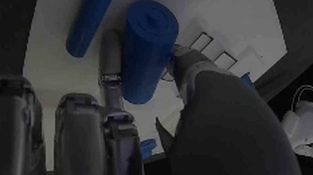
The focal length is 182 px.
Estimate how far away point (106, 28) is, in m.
0.120
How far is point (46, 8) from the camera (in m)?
0.091
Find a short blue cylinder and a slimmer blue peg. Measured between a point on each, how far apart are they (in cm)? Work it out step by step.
Short blue cylinder: at (148, 50), depth ≈ 10.2 cm
Slimmer blue peg: at (94, 7), depth ≈ 8.7 cm
Difference across the image ≈ 3.2 cm
Depth difference = 10.2 − 8.7 = 1.5 cm
Distance = √(difference across the image² + depth difference²) = √(3.2² + 1.5²) = 3.5 cm
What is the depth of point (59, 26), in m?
0.102
